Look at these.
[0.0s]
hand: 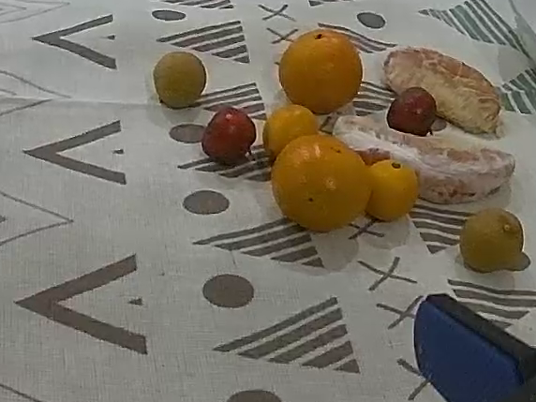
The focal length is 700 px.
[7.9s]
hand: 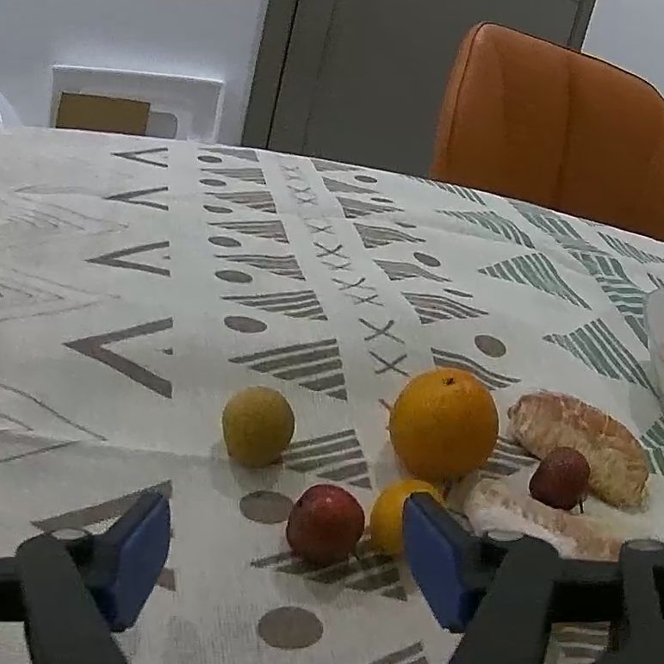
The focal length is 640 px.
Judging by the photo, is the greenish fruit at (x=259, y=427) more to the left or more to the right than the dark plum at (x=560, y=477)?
Left.
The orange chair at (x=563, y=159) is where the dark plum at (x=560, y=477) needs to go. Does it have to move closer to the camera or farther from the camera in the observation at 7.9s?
Farther.
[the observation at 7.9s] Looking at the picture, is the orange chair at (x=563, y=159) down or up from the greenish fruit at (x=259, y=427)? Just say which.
Up.
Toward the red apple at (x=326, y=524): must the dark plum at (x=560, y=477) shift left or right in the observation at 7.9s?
Left.
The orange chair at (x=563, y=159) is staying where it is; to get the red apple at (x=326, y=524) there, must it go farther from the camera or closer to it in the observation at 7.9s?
Farther.
